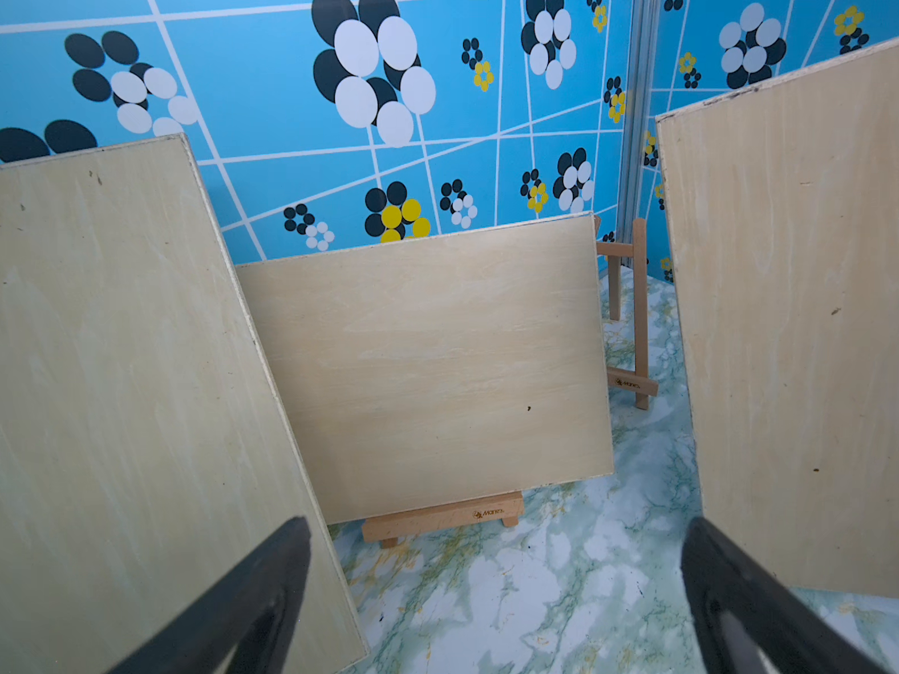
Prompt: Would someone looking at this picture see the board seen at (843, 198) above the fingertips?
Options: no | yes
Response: yes

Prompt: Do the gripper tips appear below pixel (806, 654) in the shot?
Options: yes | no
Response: no

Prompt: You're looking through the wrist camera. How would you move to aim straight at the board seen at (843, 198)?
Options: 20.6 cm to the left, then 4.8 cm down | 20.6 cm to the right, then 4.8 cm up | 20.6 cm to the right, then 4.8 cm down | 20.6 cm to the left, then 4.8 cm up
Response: 20.6 cm to the right, then 4.8 cm up

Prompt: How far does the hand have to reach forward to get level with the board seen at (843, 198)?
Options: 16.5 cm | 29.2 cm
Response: 16.5 cm

